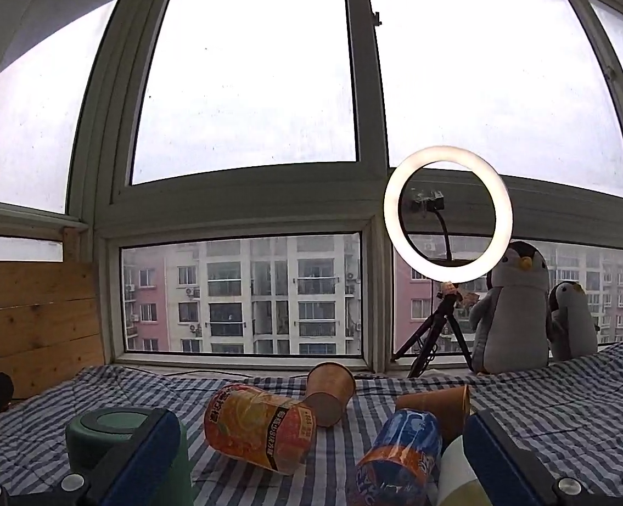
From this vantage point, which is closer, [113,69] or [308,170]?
[308,170]

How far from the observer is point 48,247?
659mm

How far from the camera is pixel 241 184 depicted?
76.4 cm

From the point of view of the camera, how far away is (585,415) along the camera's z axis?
1.085 feet

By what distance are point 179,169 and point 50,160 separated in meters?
0.372

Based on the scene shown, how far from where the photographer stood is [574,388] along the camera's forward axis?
444 mm

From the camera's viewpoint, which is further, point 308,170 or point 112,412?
point 308,170

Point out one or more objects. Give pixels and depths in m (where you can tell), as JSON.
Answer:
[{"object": "ring light", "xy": [448, 215]}, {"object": "white-yellow cup", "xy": [461, 504], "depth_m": 0.158}, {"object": "orange snack can", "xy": [258, 435], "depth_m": 0.285}, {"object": "blue can", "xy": [398, 473], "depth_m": 0.206}]

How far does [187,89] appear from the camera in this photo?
83.5cm

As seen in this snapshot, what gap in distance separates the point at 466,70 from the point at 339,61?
354 mm

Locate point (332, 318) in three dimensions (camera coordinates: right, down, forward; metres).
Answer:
(0.051, 0.156, 0.797)

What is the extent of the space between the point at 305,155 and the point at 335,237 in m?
0.209

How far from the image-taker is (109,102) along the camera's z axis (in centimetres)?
81.8

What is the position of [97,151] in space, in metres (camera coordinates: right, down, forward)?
(-0.603, -0.318, 0.800)

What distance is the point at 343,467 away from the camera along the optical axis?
0.306 m

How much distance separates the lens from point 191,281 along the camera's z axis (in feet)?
2.743

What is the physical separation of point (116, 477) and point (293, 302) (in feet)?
2.469

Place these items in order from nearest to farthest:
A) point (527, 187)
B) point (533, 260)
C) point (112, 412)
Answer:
point (112, 412), point (533, 260), point (527, 187)
